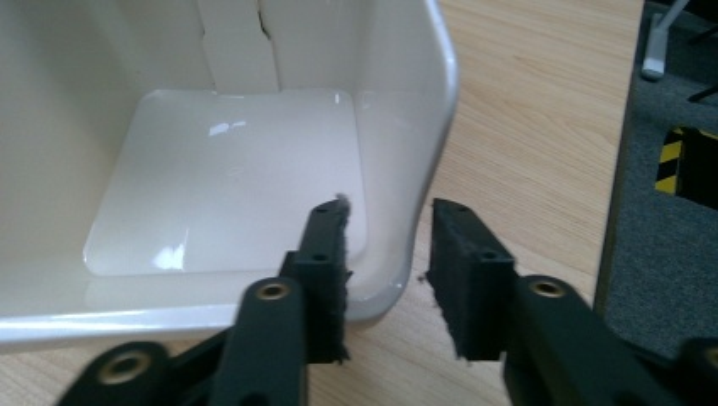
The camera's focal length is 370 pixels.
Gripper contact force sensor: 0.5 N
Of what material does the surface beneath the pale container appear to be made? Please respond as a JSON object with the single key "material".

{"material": "wood"}

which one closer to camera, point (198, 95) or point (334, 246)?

point (334, 246)

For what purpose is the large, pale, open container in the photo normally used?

Holding or storing items

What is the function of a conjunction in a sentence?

A conjunction joins words, phrases or clauses together.

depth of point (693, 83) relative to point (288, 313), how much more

134.4 centimeters

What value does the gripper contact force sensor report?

0.5 N

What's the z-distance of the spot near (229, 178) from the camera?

20.1 centimeters

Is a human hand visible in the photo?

No, it is not.

